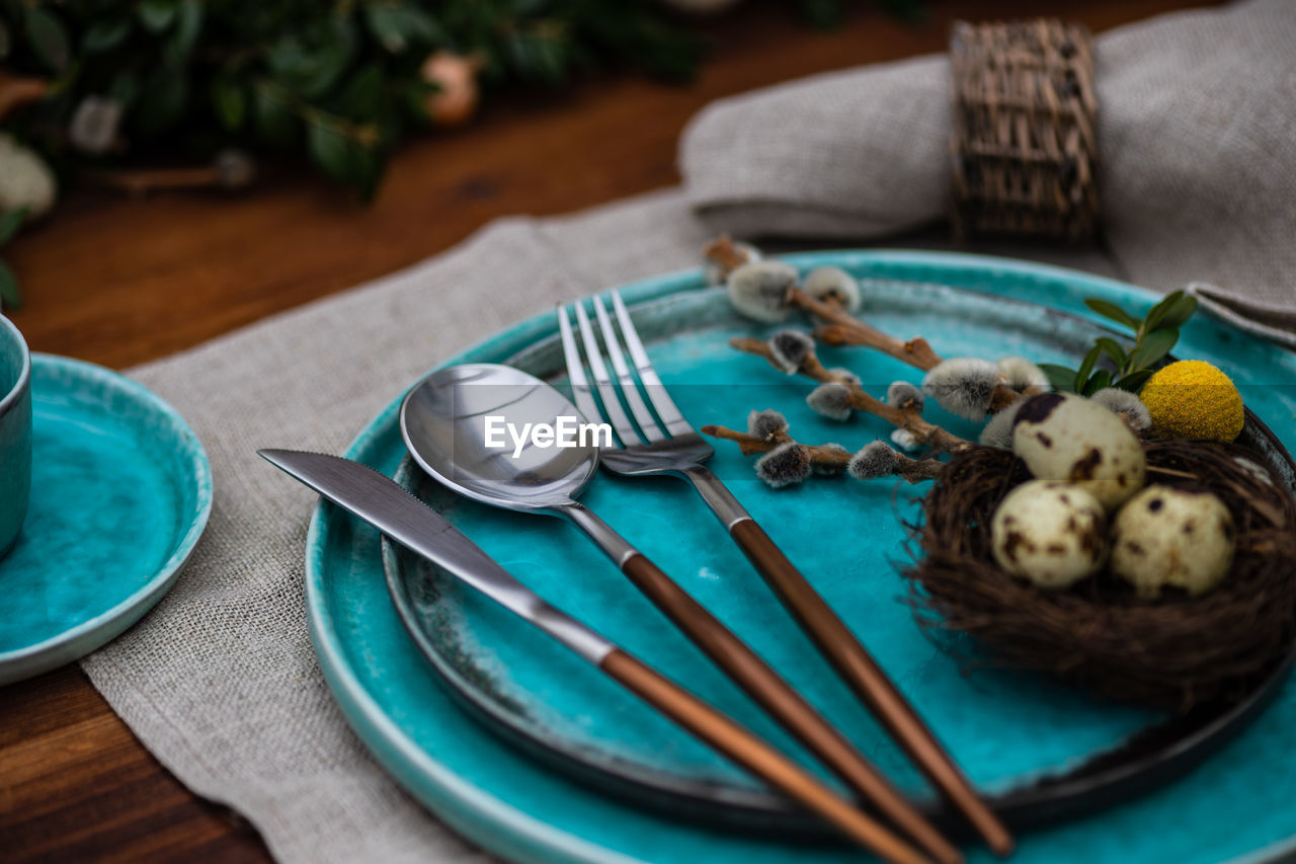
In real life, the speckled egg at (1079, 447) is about 3.1 cm long.
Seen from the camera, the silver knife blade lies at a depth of 37.9 cm.
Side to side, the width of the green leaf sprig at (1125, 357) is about 2.6 cm.
